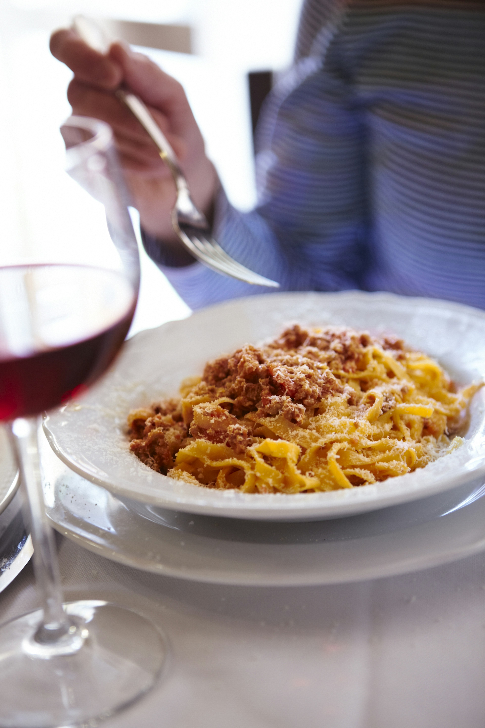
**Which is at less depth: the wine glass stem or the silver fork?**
wine glass stem

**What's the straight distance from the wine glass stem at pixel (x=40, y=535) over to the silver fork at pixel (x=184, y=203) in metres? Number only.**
0.256

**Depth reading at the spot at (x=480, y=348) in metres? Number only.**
0.528

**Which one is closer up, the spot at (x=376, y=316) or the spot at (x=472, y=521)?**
spot at (x=472, y=521)

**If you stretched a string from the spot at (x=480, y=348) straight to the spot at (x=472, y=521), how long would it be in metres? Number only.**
0.145

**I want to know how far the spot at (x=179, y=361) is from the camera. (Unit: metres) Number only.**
0.561

